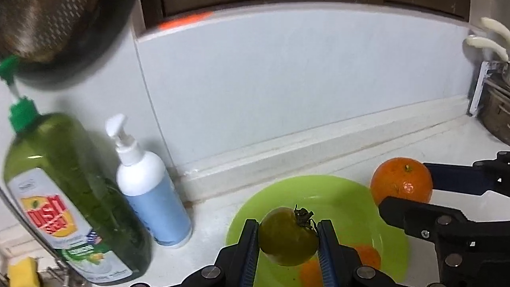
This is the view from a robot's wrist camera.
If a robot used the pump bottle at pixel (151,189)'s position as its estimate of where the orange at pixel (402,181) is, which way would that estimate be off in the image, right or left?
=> left
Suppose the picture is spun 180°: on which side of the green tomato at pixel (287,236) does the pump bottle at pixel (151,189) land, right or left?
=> right
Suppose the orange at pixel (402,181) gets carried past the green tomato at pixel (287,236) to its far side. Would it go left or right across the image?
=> left
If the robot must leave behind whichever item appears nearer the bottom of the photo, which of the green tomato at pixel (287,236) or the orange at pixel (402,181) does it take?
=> the orange
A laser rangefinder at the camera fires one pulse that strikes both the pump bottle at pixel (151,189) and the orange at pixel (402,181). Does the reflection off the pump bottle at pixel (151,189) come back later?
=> yes
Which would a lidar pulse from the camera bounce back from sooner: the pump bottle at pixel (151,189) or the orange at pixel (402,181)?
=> the orange
